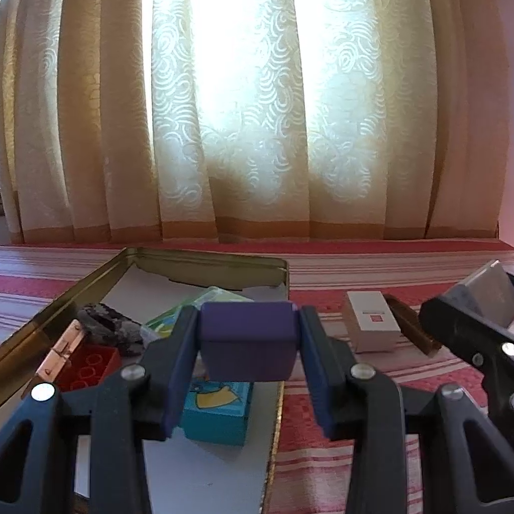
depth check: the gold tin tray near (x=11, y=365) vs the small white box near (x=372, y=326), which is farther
small white box
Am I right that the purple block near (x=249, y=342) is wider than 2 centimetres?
Yes.
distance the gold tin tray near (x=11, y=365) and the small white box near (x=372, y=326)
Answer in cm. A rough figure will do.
30
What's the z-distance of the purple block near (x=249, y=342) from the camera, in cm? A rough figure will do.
11
